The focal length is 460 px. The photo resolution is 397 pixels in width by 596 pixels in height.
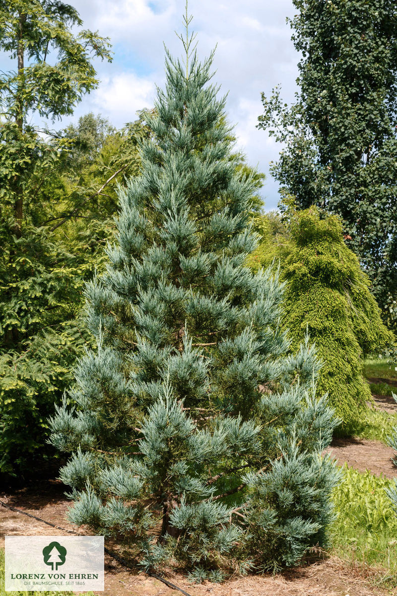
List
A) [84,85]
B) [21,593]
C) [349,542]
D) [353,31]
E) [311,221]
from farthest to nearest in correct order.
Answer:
1. [353,31]
2. [311,221]
3. [84,85]
4. [349,542]
5. [21,593]

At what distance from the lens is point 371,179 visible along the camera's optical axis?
461 inches

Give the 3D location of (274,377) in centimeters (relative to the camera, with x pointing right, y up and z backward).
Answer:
(73, -76, -440)

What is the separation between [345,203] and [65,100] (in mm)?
7519

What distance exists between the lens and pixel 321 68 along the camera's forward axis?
12609 millimetres

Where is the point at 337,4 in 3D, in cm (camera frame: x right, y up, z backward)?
(364, 770, -1204)

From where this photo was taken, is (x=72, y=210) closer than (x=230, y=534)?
No

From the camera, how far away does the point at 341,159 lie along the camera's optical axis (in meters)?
11.9

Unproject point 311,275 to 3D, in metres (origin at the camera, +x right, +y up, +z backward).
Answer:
(2.29, 0.45, -9.33)

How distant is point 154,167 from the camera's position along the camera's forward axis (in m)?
4.90

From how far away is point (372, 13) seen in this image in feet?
37.8

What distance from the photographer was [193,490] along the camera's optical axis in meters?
3.94

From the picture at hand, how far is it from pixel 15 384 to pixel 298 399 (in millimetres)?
3516

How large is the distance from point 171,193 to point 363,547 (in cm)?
398

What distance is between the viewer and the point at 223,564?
4.34 m

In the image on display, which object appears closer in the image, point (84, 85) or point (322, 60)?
point (84, 85)

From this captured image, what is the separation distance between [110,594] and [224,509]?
3.85ft

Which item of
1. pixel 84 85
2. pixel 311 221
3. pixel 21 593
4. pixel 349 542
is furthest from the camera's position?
pixel 311 221

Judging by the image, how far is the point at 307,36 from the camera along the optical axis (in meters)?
12.9

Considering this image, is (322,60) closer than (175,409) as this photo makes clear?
No

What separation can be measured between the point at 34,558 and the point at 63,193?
6033 mm

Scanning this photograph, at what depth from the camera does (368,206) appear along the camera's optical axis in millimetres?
11570

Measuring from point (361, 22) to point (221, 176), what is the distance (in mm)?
9690
